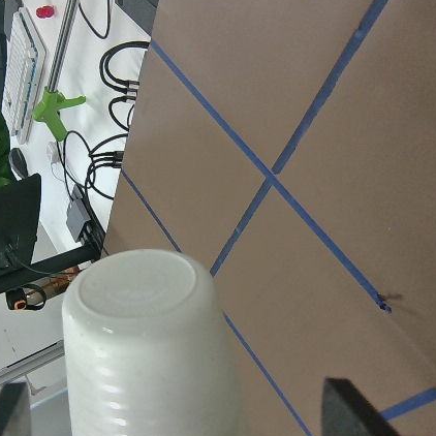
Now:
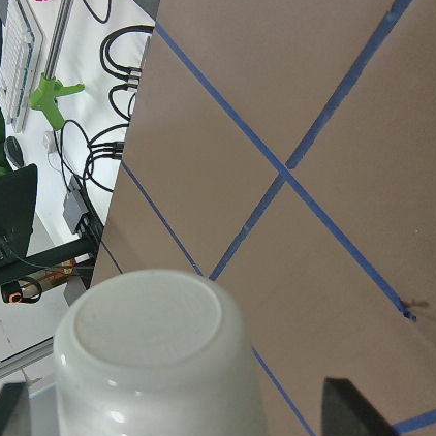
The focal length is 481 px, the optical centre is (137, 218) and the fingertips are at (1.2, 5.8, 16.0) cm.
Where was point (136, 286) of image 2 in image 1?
[128, 261]
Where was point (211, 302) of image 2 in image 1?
[188, 270]
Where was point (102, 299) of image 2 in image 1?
[101, 271]
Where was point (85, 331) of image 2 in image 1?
[87, 294]
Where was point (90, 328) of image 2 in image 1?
[91, 292]
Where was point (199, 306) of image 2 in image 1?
[178, 273]
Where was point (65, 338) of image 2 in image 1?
[72, 299]
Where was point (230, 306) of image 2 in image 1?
[203, 273]
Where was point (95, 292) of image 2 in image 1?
[95, 267]
